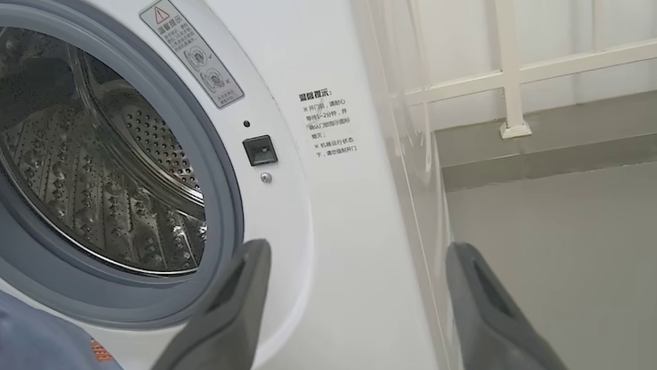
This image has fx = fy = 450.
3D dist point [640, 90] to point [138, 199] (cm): 108.8
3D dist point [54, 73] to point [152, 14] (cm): 41.1
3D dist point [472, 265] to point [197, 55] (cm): 25.8
